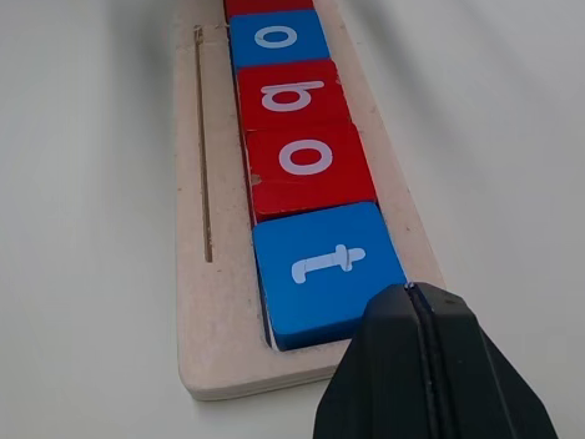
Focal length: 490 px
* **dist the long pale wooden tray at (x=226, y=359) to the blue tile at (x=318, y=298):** 2.4 centimetres
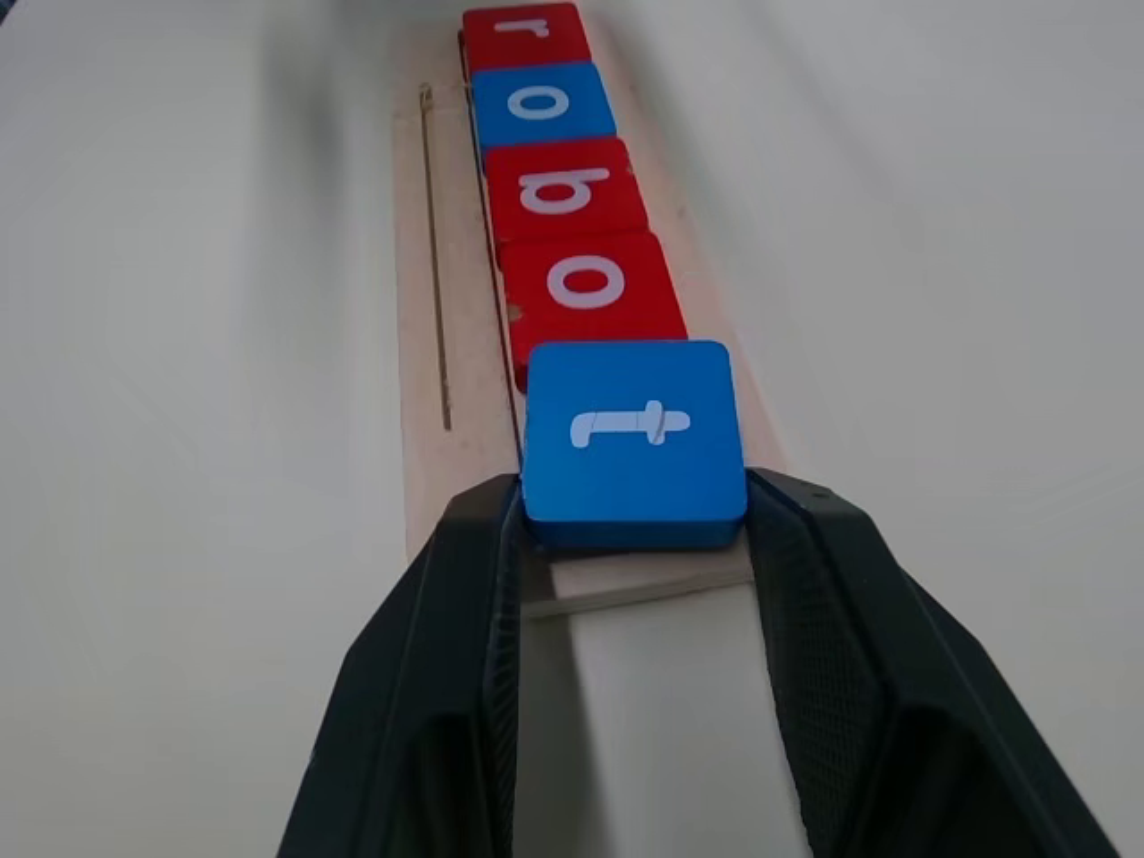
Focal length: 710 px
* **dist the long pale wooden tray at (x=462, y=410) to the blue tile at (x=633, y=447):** 3.9 centimetres
